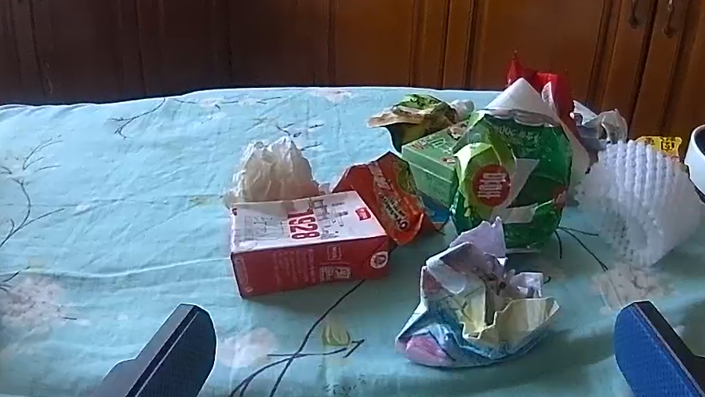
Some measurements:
- which direction does the green snack bag located at column 511, row 180 need to be dragged to reach the red carton located at column 307, row 251, right or left?
[A] left
[B] right
- [A] left
- Please say whether the red carton located at column 307, row 251 appears left or right of the crumpled wrapper in the photo.
[A] right
[B] left
- [B] left
- Within the camera frame, is the crumpled wrapper situated up or down from the green snack bag located at column 511, row 180?
[A] up
[B] down
- [B] down
